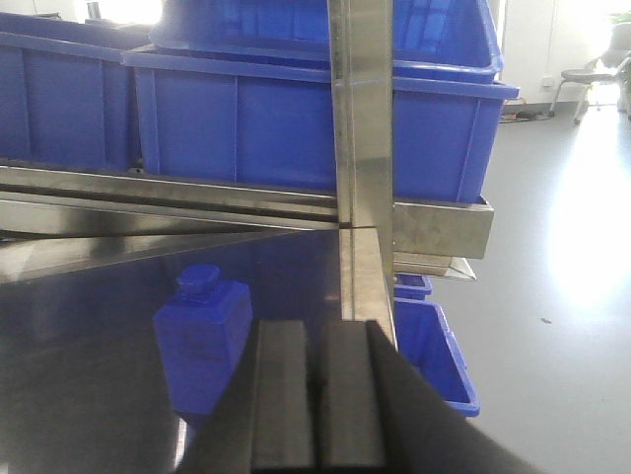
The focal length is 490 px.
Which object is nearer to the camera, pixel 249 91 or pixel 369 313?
pixel 369 313

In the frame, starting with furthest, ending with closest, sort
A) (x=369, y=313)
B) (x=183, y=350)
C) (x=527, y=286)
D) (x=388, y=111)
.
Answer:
(x=527, y=286) → (x=388, y=111) → (x=369, y=313) → (x=183, y=350)

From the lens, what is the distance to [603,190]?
2782 mm

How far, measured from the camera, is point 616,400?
1.254 m

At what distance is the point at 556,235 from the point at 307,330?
2.039 meters

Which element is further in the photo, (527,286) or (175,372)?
(527,286)

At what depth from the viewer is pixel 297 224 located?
0.583 meters

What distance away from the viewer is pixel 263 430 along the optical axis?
0.258 feet

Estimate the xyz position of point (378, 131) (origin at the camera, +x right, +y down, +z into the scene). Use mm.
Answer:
(66, -93, 514)

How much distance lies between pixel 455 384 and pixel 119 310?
2.715 ft

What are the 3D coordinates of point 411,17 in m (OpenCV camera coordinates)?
(0.160, -0.337, 0.816)

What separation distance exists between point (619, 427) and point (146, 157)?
48.20 inches

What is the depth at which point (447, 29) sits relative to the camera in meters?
0.795

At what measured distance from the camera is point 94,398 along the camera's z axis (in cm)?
31.6

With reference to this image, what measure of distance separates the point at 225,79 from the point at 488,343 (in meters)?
1.179

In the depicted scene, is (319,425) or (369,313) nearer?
(319,425)

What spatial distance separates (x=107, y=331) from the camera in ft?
1.272

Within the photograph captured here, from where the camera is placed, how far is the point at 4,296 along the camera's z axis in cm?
45.2

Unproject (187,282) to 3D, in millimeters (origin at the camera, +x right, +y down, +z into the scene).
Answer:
(-74, 37, 284)

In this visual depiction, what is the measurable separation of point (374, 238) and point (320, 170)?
0.129 metres

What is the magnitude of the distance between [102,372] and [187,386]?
0.087 meters

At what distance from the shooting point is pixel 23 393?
32.3cm

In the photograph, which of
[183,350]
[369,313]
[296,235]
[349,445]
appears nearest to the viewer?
[349,445]
